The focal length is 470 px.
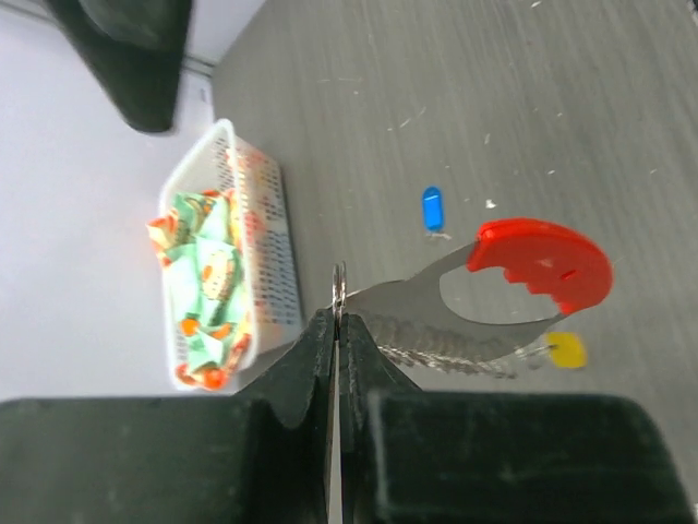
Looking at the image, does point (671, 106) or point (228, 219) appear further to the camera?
point (228, 219)

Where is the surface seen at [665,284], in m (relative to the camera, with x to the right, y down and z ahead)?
(0.227, 0.016, 0.337)

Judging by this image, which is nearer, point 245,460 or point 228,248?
point 245,460

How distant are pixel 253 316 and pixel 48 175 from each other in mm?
430

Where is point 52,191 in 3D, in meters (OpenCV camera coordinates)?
(-0.456, -0.108, 0.714)

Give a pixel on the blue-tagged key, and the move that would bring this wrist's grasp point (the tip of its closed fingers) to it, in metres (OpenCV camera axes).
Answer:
(433, 207), offset (0.093, -0.075, 0.348)

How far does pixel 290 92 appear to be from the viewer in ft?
2.38

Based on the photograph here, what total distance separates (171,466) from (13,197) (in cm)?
80.9

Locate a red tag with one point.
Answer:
(542, 262)

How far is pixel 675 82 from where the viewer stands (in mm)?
342

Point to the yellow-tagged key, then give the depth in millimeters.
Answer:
[566,349], 385 millimeters

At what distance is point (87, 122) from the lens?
2.569 ft

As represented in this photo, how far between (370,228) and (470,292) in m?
0.16

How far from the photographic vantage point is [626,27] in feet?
1.22

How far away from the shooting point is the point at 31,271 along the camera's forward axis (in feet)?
2.17

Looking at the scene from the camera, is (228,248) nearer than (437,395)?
No

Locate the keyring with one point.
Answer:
(339,286)

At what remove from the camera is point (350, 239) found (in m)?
0.59

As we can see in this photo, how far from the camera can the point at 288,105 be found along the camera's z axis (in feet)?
2.38

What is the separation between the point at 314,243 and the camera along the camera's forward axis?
25.65 inches

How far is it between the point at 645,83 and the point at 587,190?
0.286 feet
